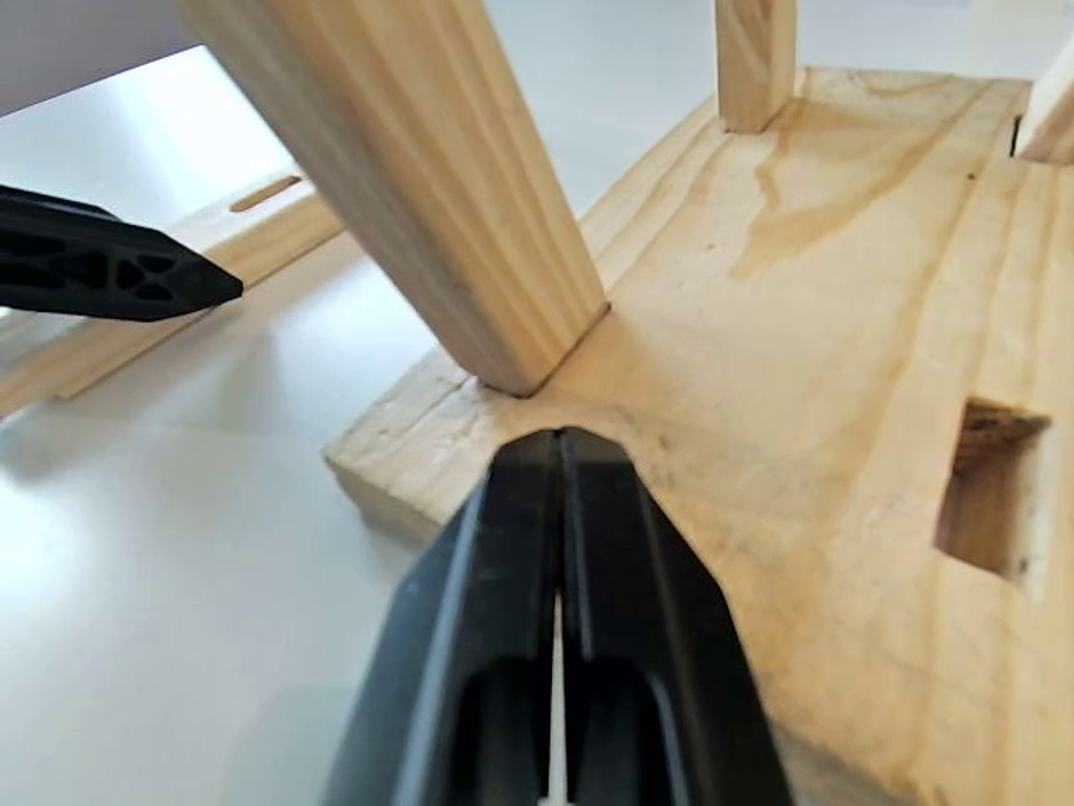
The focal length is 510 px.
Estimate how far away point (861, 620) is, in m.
0.08
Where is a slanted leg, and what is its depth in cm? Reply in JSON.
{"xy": [422, 168], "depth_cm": 8.5}
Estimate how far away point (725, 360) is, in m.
0.11
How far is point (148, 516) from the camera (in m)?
0.14
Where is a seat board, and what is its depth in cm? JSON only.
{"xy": [806, 353], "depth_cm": 11.1}
